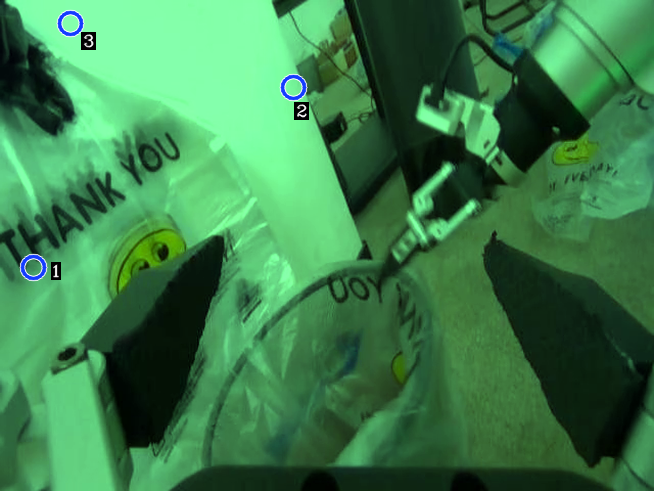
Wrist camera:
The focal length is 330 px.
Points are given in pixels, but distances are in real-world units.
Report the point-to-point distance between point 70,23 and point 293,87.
about 41.4 cm

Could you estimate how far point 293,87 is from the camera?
about 73.4 cm

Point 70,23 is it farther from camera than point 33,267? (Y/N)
Y

